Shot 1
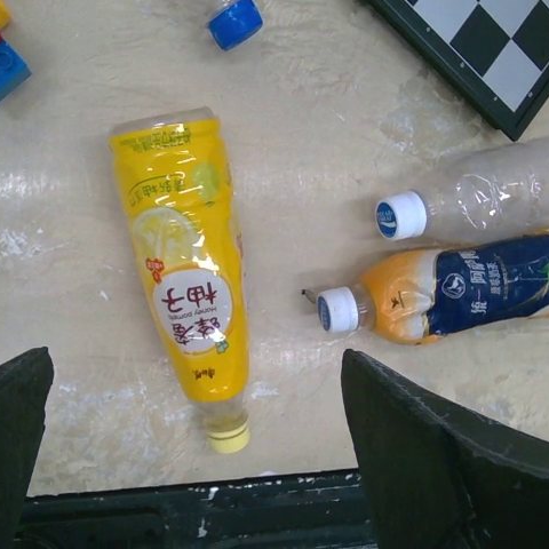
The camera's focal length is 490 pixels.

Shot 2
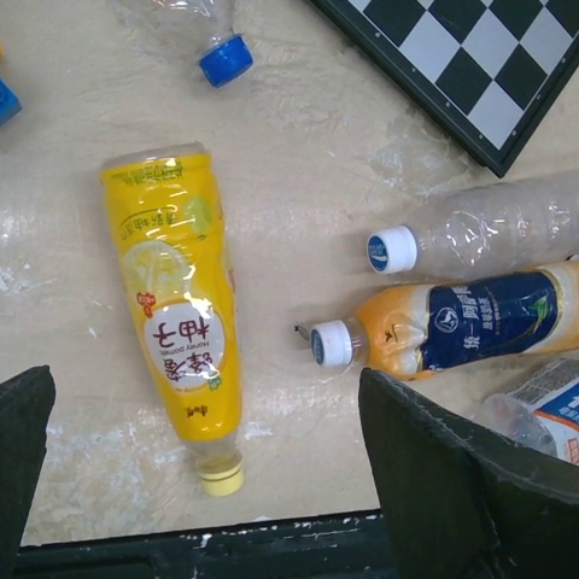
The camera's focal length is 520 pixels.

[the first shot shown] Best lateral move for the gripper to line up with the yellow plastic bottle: left.
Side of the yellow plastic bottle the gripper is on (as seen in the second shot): right
